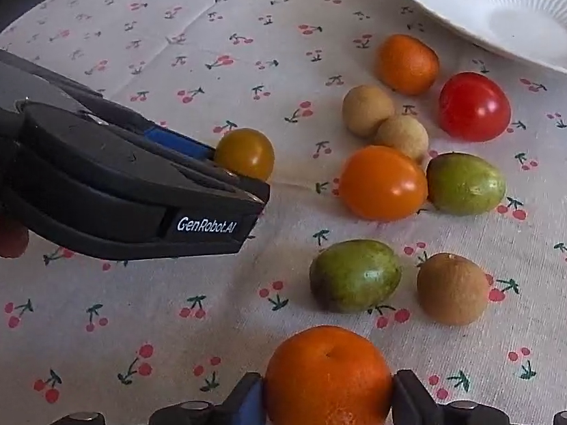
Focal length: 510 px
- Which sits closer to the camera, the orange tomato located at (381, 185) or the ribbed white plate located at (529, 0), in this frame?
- The orange tomato.
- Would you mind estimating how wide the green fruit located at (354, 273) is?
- About 35 millimeters.
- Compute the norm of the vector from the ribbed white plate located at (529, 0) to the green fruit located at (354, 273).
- About 291 millimeters.
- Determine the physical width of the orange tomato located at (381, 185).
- About 38 millimeters.
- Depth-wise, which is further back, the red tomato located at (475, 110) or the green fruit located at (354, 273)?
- The red tomato.
